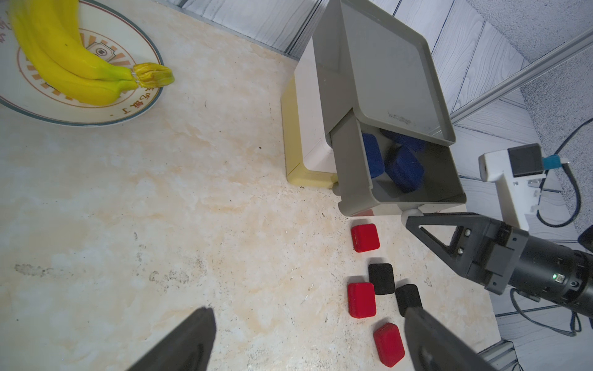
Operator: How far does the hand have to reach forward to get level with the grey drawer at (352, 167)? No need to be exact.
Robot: 17 cm
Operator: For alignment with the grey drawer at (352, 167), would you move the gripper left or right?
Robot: right
